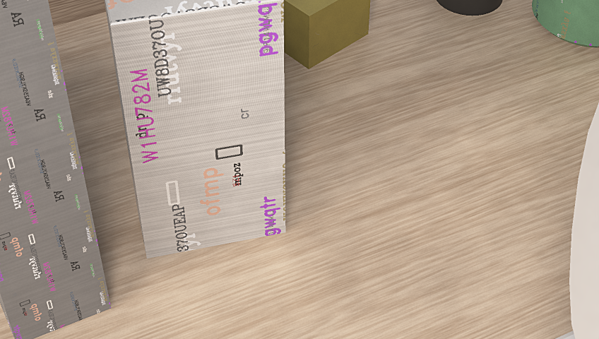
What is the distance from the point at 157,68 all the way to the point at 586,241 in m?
0.234

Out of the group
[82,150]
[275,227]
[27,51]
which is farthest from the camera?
[82,150]

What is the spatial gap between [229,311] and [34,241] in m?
0.126

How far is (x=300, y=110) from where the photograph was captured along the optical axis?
0.732 meters

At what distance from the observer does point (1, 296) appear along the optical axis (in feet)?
1.831

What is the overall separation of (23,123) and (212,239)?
0.588 feet

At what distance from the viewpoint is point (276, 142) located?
0.593m

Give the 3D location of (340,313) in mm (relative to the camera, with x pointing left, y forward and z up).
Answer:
(-24, 607, -84)

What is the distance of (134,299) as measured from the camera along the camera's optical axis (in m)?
0.614

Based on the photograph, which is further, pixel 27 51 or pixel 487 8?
pixel 487 8

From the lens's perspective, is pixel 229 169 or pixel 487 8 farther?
pixel 487 8

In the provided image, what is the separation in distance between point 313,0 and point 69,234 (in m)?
0.279

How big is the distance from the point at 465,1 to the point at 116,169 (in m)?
0.302

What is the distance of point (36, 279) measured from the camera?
22.15 inches

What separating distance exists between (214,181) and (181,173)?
21 mm

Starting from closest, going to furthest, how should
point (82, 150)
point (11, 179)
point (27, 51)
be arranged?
point (27, 51)
point (11, 179)
point (82, 150)

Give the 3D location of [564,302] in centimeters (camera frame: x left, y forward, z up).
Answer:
(-15.6, 61.4, -7.9)

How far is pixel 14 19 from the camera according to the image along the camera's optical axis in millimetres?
451

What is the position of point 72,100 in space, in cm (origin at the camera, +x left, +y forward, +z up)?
(16.1, 73.8, 4.9)

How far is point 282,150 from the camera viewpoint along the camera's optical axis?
599 mm

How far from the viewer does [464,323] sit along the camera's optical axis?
1.977ft

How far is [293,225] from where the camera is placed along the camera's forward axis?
25.81 inches
